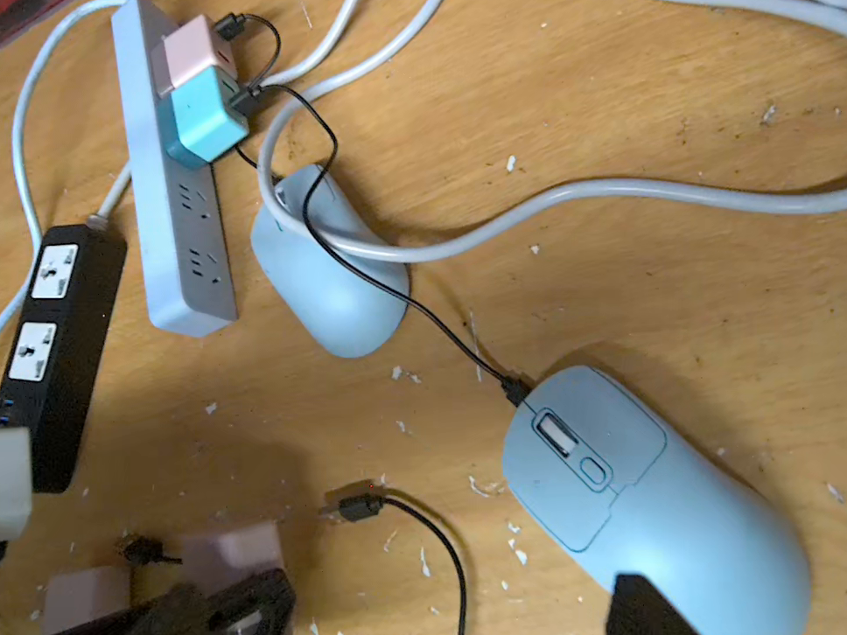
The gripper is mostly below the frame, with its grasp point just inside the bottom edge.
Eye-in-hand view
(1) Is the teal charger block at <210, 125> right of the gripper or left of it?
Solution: Confirmed: left.
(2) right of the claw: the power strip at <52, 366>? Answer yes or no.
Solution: No
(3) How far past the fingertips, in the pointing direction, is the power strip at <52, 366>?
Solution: 23.7 cm from the fingertips.
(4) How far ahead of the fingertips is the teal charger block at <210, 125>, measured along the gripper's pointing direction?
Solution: About 27.9 cm along the axis.
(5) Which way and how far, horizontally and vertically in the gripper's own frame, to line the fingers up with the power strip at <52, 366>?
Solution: The gripper should go 21.6 cm left and 12.0 cm down.
